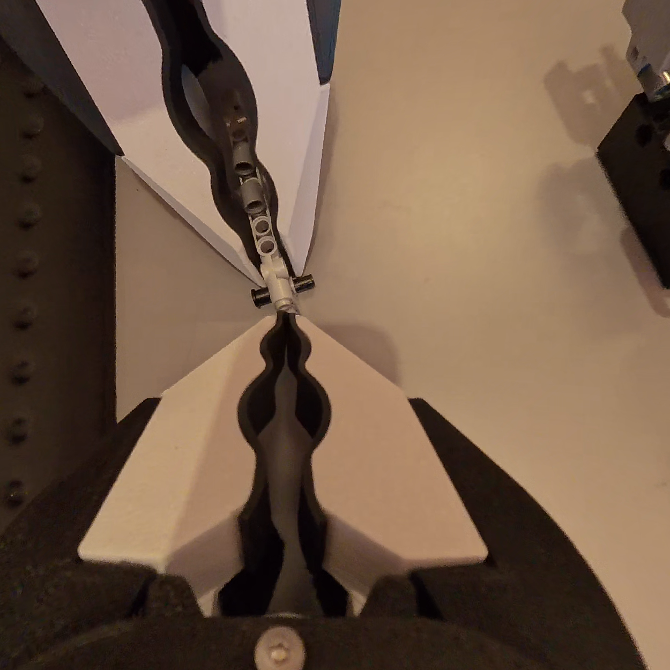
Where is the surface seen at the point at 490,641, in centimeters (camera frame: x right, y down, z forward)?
(1.8, 3.6, 5.2)

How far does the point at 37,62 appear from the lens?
0.108m

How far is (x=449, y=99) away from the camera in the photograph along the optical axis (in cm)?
18.3

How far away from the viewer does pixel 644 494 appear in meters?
0.138

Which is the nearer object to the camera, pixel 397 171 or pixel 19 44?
pixel 19 44

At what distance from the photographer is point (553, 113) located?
176 mm

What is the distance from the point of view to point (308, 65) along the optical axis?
117 mm

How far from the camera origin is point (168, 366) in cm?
16.4

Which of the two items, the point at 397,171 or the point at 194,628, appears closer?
the point at 194,628

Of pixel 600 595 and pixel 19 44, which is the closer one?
pixel 600 595

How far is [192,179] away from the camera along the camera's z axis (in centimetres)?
12.9

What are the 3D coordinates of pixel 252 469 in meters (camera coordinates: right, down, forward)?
(-0.015, 0.024, 0.075)

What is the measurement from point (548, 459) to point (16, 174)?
23.0cm

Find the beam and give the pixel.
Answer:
[247, 176]

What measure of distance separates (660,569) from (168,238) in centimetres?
20.2

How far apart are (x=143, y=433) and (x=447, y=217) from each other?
134mm

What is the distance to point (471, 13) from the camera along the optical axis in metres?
0.193

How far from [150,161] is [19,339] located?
0.088m

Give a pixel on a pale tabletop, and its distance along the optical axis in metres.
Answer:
(467, 371), 0.153 metres

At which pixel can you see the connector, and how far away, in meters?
(281, 285), 0.148 meters
